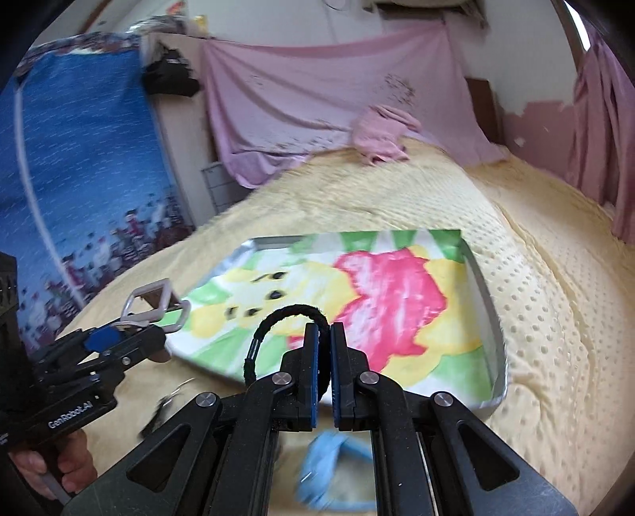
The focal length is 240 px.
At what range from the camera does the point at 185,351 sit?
24.4 centimetres

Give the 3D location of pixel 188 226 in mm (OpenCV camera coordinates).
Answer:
(-745, -240, 1241)

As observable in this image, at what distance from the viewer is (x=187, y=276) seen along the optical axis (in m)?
0.390

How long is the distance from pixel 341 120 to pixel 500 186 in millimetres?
908

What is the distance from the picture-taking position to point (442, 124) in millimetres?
1140

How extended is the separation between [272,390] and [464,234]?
40.1cm

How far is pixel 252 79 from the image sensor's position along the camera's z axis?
1.217m

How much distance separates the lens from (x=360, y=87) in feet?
3.890

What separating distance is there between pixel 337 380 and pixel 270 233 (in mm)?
432

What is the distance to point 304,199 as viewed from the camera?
644 mm

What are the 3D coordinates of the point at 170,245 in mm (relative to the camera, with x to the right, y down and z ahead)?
(-739, -114, 1047)

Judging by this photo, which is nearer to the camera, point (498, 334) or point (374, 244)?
point (498, 334)

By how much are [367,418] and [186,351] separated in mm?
256

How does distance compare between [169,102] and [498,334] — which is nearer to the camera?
[498,334]

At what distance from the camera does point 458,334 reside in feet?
0.678

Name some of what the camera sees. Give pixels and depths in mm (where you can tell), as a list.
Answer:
- blue hair clip (330, 476): 105 mm
- black braided hair tie (276, 318)

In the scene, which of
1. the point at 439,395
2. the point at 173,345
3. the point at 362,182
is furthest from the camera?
the point at 362,182

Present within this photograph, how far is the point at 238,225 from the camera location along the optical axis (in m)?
0.529
